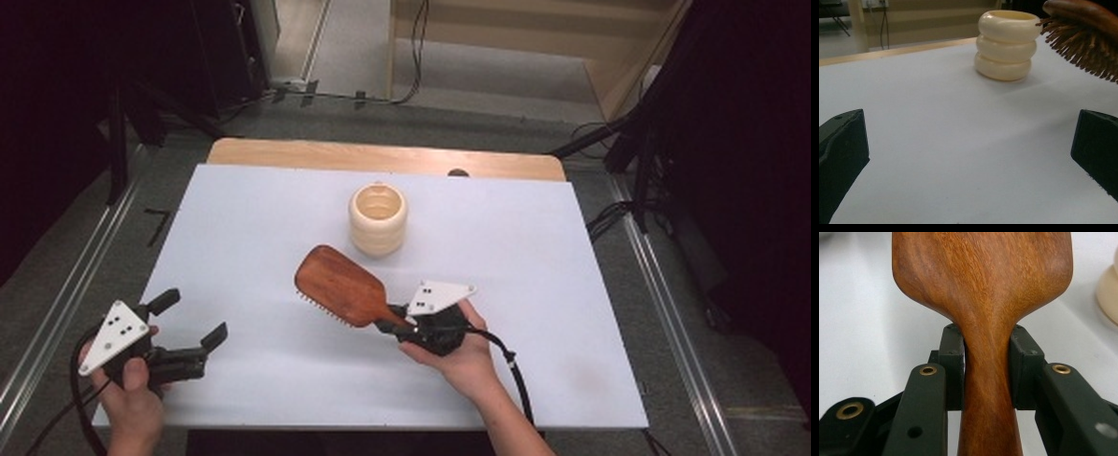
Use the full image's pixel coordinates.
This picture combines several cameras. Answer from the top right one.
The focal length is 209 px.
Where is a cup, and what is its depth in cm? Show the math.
Location: (1007, 44)
Edge pixels: (976, 42), (1036, 49)
Size in pixels = √((1036 - 976)² + (49 - 42)²) = 60 px
Actual size ≈ 10.0 cm
Distance from the camera = focal length × actual size / size in pixels = 209 × 10.0 / 60 = 34.8 cm
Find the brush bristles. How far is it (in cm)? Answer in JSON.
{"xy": [1097, 51], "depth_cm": 18.0}
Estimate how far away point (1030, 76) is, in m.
0.388
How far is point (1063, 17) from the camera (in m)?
0.180
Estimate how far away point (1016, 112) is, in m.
0.290
